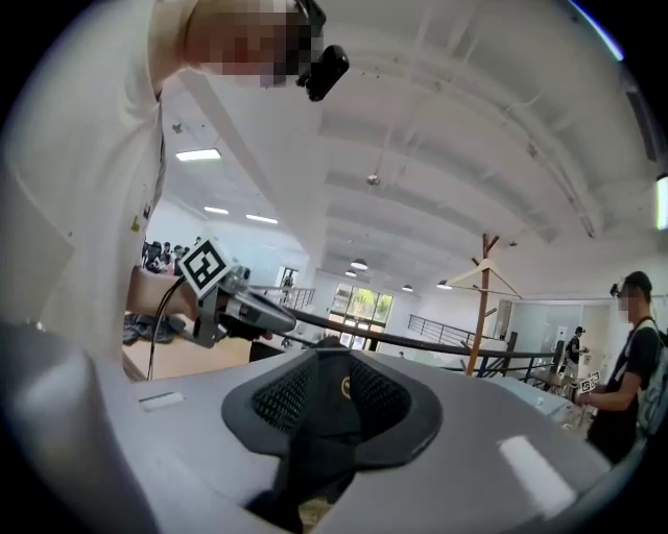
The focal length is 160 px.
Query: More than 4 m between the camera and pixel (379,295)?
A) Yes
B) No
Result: A) Yes
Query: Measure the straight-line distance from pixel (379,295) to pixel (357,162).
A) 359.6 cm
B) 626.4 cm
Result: B) 626.4 cm
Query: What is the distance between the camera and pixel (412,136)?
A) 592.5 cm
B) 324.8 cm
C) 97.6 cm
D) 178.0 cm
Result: D) 178.0 cm
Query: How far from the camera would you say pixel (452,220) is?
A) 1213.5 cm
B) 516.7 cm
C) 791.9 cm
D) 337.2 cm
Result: D) 337.2 cm
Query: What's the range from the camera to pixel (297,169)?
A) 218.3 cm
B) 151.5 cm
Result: A) 218.3 cm
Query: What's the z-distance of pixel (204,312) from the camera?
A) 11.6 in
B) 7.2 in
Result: B) 7.2 in
